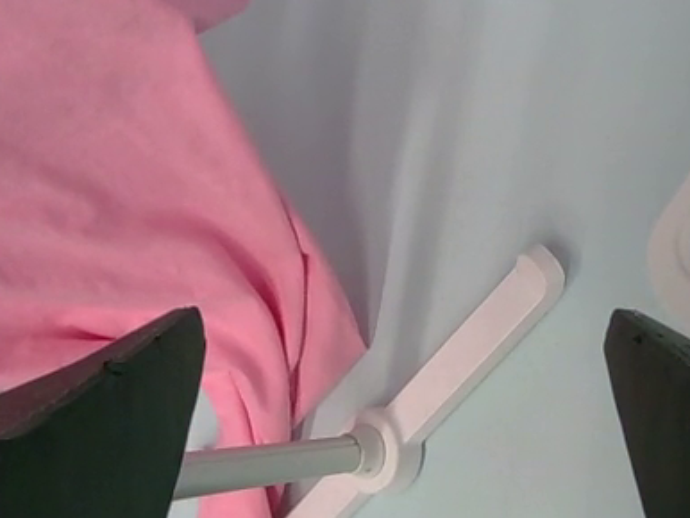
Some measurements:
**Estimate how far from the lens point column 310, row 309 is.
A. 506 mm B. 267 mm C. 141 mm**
A

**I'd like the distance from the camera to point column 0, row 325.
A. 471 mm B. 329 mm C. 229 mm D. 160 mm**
A

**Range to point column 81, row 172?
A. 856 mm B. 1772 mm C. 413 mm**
C

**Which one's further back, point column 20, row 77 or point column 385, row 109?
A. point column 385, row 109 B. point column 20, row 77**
A

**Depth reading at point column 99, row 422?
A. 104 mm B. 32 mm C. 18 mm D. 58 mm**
A

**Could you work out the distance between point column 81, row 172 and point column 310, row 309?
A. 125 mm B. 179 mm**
B

